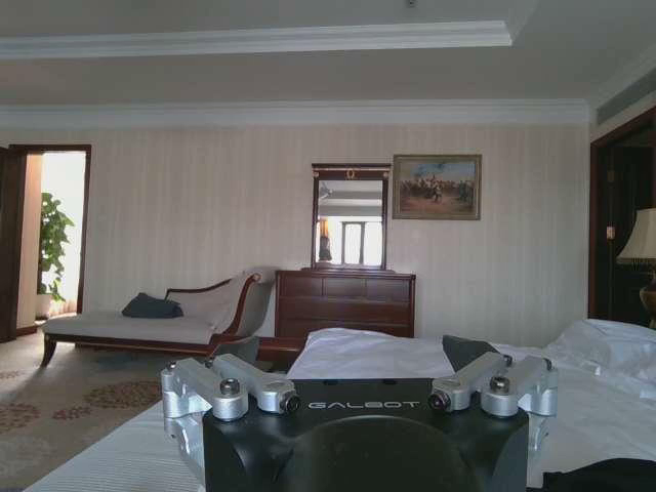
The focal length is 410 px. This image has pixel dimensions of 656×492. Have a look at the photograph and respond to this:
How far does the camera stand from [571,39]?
2594 mm

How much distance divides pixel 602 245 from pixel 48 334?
176.69 inches

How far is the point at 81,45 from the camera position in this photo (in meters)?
2.955

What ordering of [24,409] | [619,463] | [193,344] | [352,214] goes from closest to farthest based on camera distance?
1. [619,463]
2. [24,409]
3. [193,344]
4. [352,214]

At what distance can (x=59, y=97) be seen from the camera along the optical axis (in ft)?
12.251

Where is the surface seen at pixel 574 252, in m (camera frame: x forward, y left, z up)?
(3.417, -2.086, -0.016)

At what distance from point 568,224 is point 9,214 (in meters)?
5.204

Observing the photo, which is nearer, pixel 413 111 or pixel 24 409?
pixel 24 409

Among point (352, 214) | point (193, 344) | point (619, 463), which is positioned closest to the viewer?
point (619, 463)

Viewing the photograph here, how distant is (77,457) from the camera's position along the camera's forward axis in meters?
0.962

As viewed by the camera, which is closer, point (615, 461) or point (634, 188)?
point (615, 461)

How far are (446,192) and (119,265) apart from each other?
3130 mm

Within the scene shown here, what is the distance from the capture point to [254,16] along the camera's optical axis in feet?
8.670

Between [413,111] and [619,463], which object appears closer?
[619,463]

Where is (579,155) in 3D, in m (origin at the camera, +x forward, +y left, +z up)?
(3.442, -2.147, 0.821)

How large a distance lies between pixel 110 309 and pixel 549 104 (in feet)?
14.533

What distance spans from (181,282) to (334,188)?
1.676 meters

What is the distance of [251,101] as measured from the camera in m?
3.733

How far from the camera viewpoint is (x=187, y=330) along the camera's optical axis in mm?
3087

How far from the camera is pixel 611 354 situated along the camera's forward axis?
1.338m

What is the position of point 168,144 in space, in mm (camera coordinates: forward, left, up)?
(3854, 1543, 1024)

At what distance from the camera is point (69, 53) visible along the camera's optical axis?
2.968m

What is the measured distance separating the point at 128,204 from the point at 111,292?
86.3 cm
